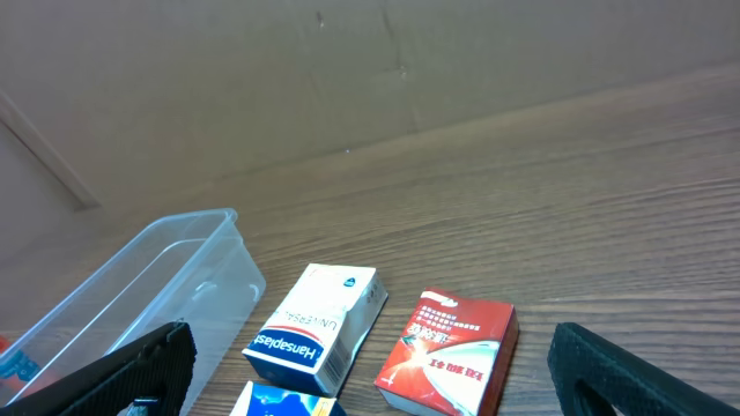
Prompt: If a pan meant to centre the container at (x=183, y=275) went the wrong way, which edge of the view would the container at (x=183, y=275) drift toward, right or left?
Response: Left.

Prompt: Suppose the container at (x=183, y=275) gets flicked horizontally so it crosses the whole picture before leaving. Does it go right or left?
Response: Right.

